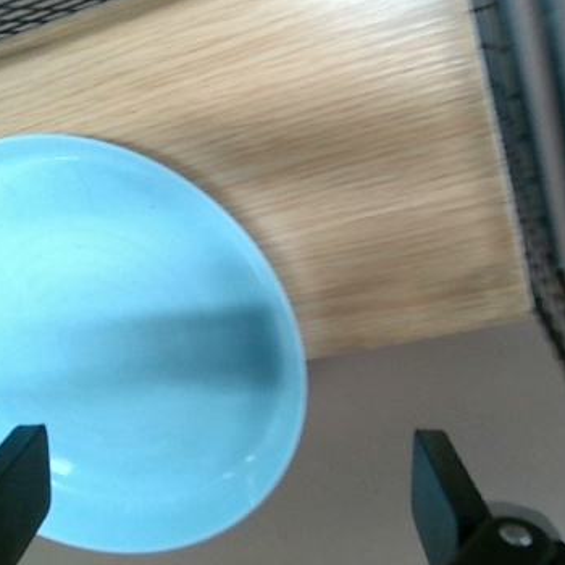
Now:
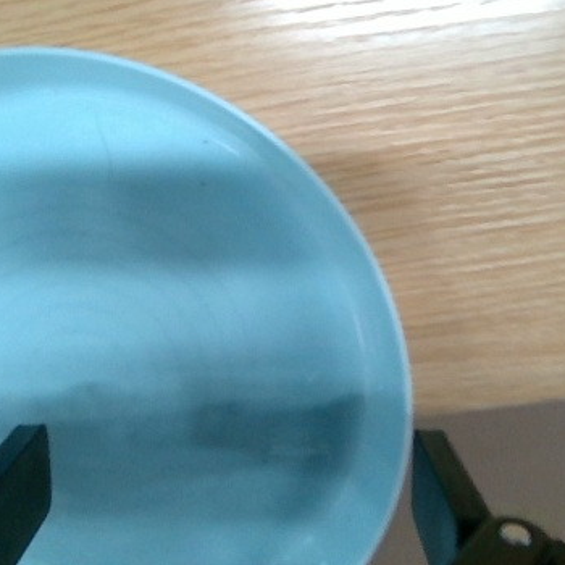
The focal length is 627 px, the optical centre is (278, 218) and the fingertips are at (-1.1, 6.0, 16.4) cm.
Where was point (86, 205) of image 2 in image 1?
[78, 229]
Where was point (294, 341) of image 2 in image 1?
[222, 296]
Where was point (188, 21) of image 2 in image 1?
[127, 96]
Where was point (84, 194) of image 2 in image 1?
[76, 221]
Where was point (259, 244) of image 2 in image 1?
[194, 245]
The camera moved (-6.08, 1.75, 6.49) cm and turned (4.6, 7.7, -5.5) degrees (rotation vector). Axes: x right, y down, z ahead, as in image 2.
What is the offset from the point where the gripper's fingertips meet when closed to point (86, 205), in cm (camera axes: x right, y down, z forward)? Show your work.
Same point in image 1: (78, 229)
Lens distortion: small
Without the rotation = (78, 229) rotated by (-4.6, -7.7, 5.5) degrees = (-23, 257)
Disparity in x = -23 - 86 = -109 px
Pixels from centre = -23 - 278 = -301 px
Depth = (focal length × move right - pixels from centre × move ahead) / disparity = (627 × (-6.08) - (-301) × 6.49) / (-109) = (-3812.16 - (-1953.49)) / (-109) = -1858.67 / (-109) = 17.1 cm
Right of the camera = (x - centre x) × depth / focal length = (86 - 278) × 17.1 / 627 = -5.2 cm
Down from the camera = (y - centre y) × depth / focal length = (205 - 218) × 17.1 / 627 = -0.4 cm
From the fingertips = (right, down, depth) - fingertips = (-5.2, -0.4, 17.1) - (-1.1, 6.0, 16.4) = (-4.1, -6.4, 0.7) cm
Between the fingers? no
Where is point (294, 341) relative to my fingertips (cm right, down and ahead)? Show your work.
Same point in image 1: (222, 296)
Lens distortion: small
Without the rotation = (222, 296) rotated by (-4.6, -7.7, 5.5) degrees = (124, 340)
Disparity in x = 124 - 294 = -170 px
Pixels from centre = 124 - 278 = -154 px
Depth = (focal length × move right - pixels from centre × move ahead) / disparity = (627 × (-6.08) - (-154) × 6.49) / (-170) = (-3812.16 - (-999.46)) / (-170) = -2812.7 / (-170) = 16.5 cm
Right of the camera = (x - centre x) × depth / focal length = (294 - 278) × 16.5 / 627 = 0.4 cm
Down from the camera = (y - centre y) × depth / focal length = (341 - 218) × 16.5 / 627 = 3.2 cm
From the fingertips = (right, down, depth) - fingertips = (0.4, 3.2, 16.5) - (-1.1, 6.0, 16.4) = (1.5, -2.8, 0.1) cm
Between the fingers? no
